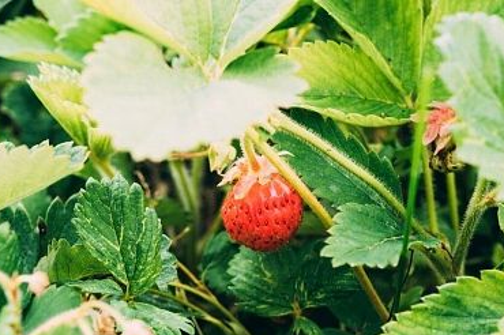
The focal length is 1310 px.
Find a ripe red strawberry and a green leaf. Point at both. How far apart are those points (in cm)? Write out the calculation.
Ripe red strawberry: at (260, 206), depth ≈ 32.2 cm
Green leaf: at (180, 97), depth ≈ 26.8 cm
Difference in the image plane ≈ 2.5 cm
Depth difference = 32.2 - 26.8 = 5.4 cm
Distance = sqrt(difference in the image plane^2 + depth difference^2) = sqrt(2.5^2 + 5.4^2) = 6.0 cm
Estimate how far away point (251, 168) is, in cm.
32.9
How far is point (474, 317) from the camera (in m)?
0.289
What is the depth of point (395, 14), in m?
0.304
